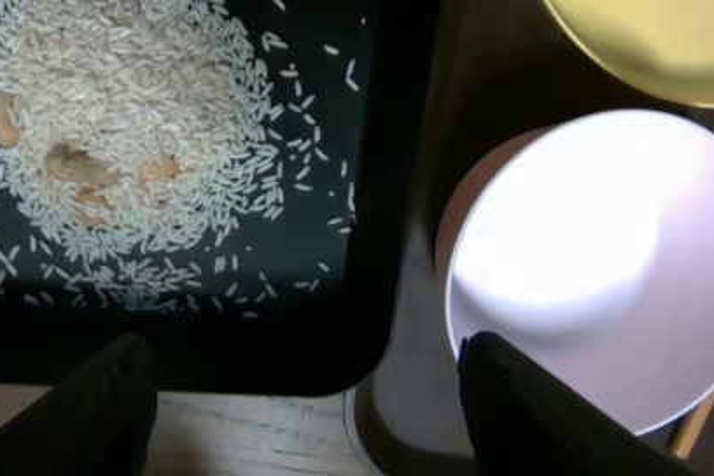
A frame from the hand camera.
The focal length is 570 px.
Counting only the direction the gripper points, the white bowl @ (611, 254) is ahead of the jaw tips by 0.126 meters.
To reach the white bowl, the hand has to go right.
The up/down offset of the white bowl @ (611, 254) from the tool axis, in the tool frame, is 0.068 meters down.
